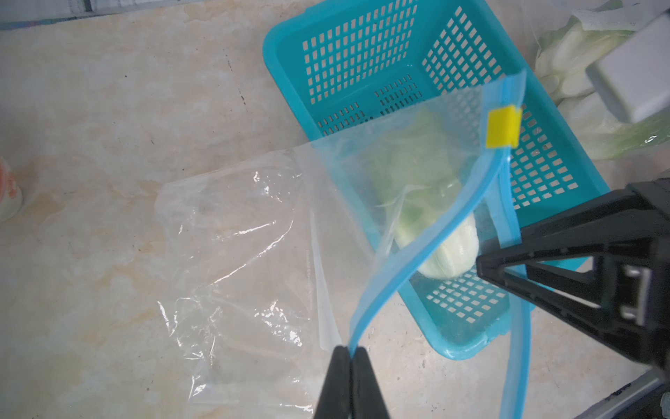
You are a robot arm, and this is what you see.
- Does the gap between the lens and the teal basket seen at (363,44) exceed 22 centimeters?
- Yes.
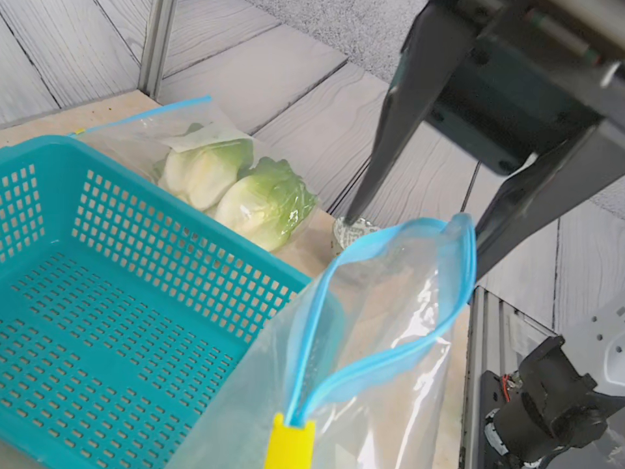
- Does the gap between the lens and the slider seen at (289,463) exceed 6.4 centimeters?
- Yes.
